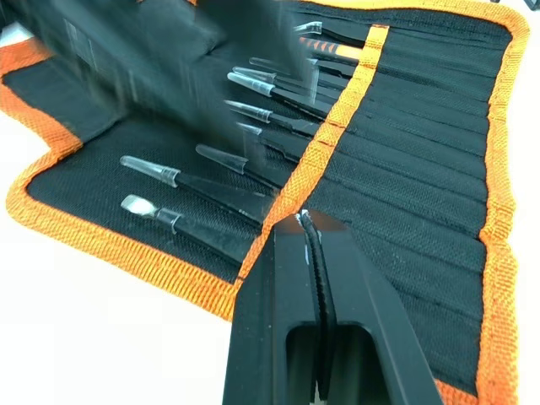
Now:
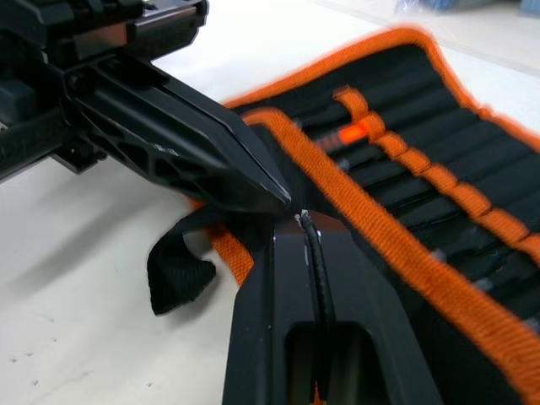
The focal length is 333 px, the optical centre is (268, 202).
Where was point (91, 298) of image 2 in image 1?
out of view
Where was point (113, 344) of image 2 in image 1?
out of view
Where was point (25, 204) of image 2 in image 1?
out of view
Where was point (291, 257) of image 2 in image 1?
on the gripper
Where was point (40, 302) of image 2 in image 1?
out of view
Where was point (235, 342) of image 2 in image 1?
on the gripper
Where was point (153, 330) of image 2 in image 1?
out of view
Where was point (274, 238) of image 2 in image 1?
on the gripper
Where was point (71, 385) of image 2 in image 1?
out of view
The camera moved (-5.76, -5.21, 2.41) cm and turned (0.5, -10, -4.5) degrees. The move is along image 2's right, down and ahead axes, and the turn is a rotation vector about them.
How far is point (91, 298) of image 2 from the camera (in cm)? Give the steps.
In image 1: out of view, so can't triangulate
Depth: about 12.3 cm
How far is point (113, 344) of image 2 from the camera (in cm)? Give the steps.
In image 1: out of view, so can't triangulate
Depth: about 11.2 cm
